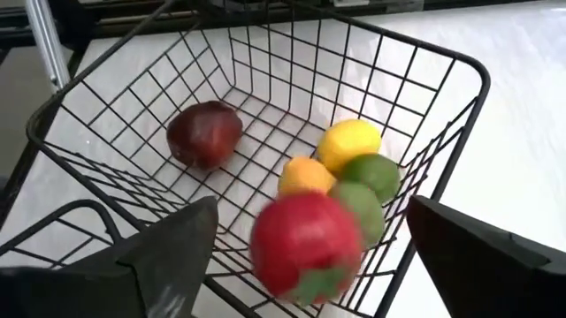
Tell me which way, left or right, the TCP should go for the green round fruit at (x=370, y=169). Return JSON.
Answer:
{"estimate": "right"}
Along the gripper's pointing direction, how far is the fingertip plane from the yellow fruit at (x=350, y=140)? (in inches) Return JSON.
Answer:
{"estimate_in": 6}
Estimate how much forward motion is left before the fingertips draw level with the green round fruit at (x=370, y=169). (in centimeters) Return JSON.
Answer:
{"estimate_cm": 12}
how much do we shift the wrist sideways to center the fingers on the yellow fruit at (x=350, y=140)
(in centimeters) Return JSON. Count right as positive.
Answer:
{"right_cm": 5}
